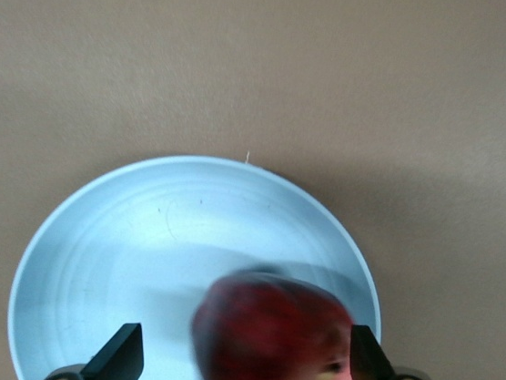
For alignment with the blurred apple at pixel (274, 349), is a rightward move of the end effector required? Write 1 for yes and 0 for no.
1
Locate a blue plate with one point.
(110, 253)
